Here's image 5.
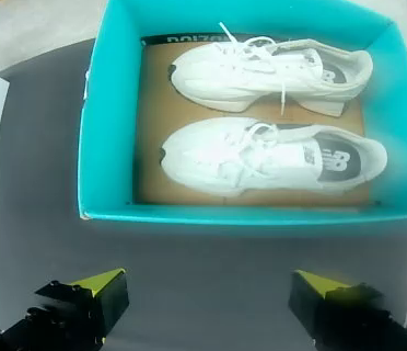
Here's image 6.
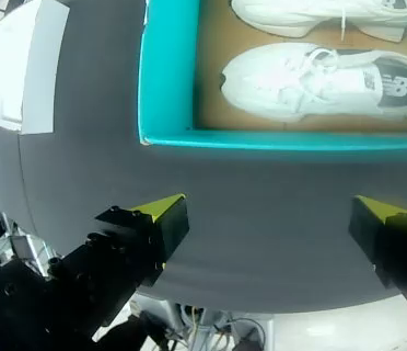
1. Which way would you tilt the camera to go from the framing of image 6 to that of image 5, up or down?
Up
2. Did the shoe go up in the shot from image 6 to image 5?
No
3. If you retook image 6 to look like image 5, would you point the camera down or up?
Up
